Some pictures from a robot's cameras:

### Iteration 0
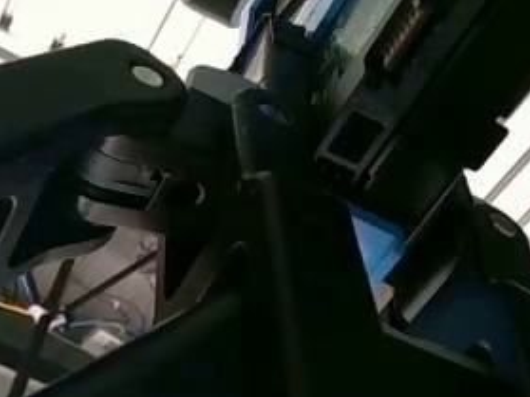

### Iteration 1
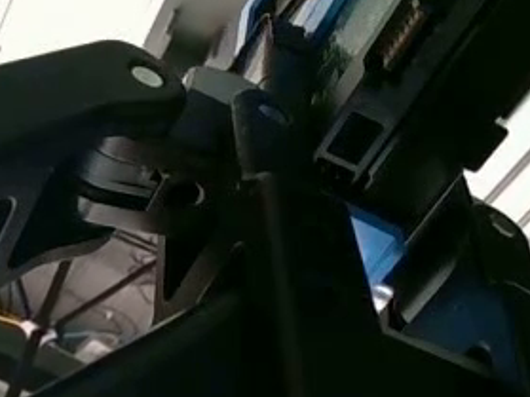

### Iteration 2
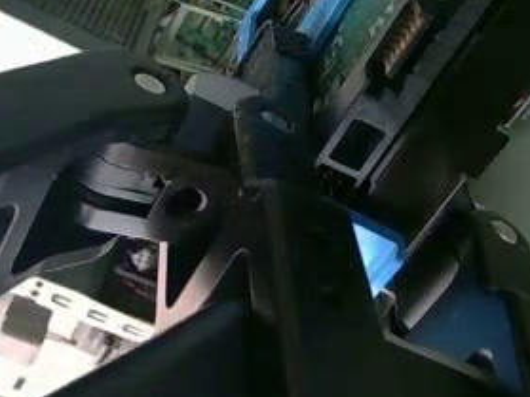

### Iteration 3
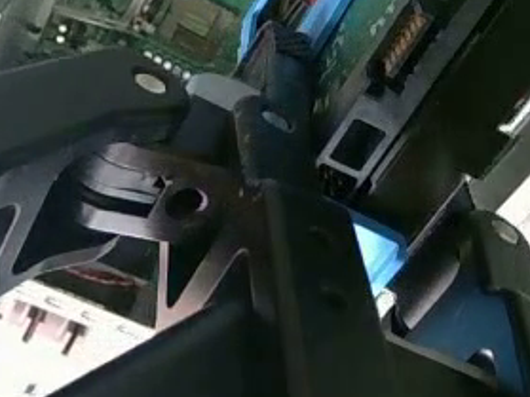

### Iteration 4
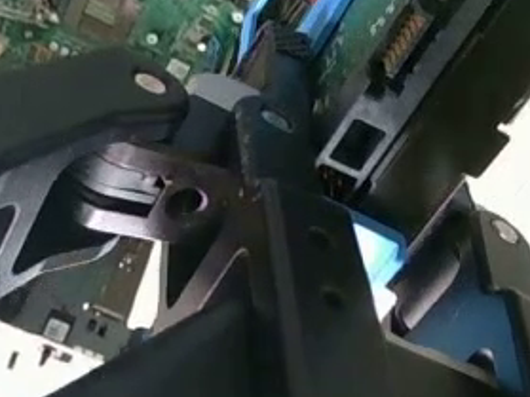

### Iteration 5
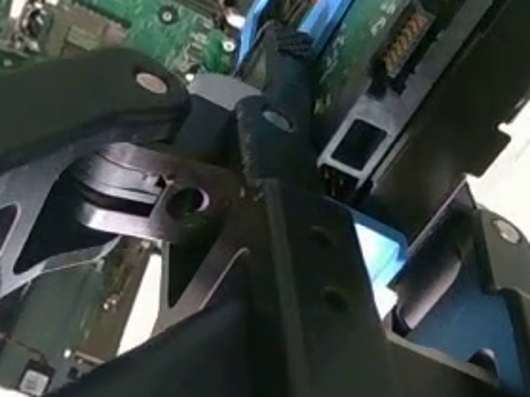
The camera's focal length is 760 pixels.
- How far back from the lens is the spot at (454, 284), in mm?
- 122 mm
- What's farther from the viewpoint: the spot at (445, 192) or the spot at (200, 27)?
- the spot at (200, 27)
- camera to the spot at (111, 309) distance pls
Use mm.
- 472 mm
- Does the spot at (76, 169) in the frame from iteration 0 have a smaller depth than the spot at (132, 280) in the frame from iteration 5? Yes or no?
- yes
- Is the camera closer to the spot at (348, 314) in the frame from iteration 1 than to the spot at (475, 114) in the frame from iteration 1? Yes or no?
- yes
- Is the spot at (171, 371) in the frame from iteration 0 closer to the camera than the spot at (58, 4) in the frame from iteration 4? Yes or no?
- yes
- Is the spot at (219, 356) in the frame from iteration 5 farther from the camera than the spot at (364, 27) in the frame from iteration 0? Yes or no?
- no
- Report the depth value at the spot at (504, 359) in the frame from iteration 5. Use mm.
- 94 mm
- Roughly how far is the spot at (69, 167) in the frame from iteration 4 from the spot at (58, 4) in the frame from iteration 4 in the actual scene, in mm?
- 391 mm
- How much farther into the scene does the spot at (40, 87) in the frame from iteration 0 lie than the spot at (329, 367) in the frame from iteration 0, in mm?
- 23 mm
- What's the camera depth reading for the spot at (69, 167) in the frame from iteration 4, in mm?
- 105 mm
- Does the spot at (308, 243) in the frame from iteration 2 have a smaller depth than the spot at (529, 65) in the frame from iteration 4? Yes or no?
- yes
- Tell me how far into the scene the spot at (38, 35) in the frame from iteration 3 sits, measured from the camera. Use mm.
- 502 mm
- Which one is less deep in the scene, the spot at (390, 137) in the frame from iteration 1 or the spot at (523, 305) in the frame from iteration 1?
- the spot at (523, 305) in the frame from iteration 1
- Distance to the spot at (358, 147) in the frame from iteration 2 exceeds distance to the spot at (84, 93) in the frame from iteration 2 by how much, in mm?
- 27 mm
